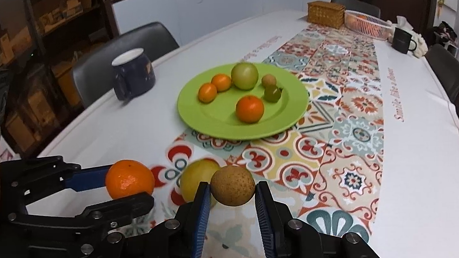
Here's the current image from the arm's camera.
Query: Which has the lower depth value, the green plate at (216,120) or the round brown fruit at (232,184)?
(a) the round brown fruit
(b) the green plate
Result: a
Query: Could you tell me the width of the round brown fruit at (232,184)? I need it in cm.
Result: 2.6 centimeters.
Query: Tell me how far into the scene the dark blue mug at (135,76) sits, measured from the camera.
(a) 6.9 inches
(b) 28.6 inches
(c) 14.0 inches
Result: c
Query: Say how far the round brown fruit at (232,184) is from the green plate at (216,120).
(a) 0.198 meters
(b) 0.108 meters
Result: a
